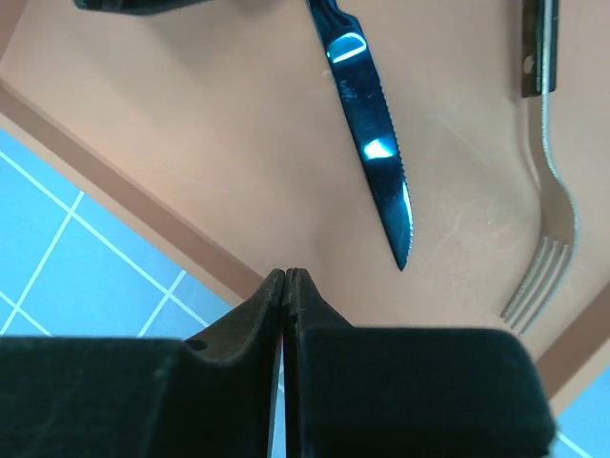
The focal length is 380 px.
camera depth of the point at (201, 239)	201mm
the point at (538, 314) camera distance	174mm
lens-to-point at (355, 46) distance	172mm
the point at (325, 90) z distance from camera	180mm
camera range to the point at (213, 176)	196mm
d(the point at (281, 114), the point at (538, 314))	155mm
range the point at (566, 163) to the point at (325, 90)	114mm
